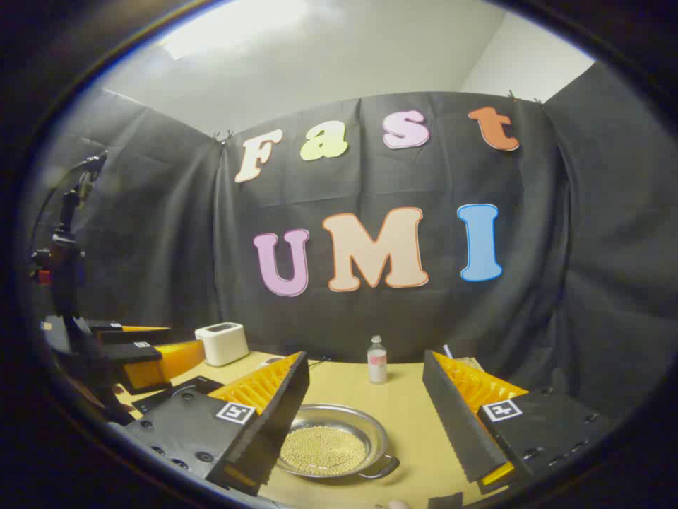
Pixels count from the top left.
<question>Does the camera see point 370,131 from a shorter distance than point 520,179?</question>
<answer>No</answer>
<question>At what distance from the camera does point 385,240 appear (cm)? No need to be exact. Don't use digits.</question>
<answer>Eighty-two centimetres</answer>
<question>Of the two, point 397,285 and point 241,125, which is closest to the camera?</question>
<answer>Point 397,285</answer>
